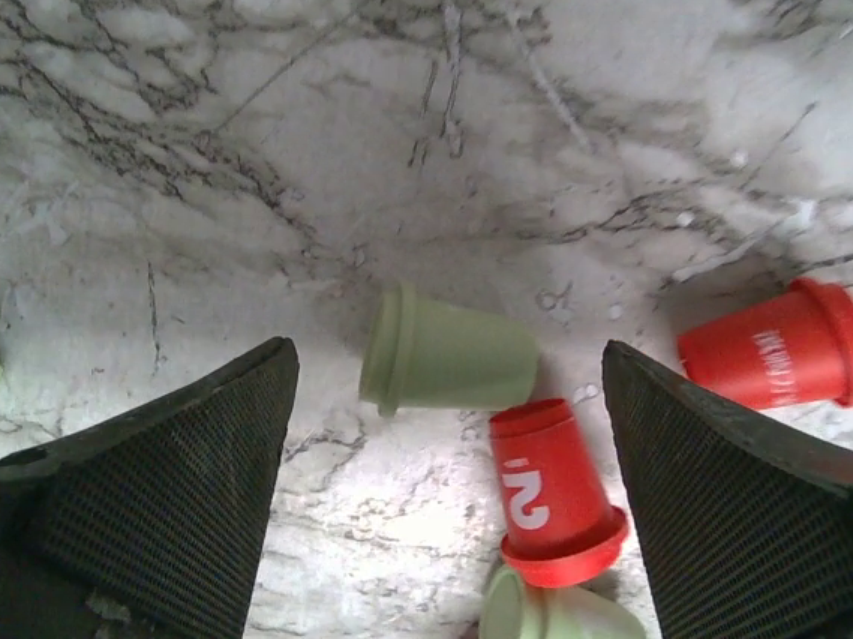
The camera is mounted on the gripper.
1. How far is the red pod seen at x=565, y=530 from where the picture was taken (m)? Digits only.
0.150
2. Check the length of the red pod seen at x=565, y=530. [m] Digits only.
0.047
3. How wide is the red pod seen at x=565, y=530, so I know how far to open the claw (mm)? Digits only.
27
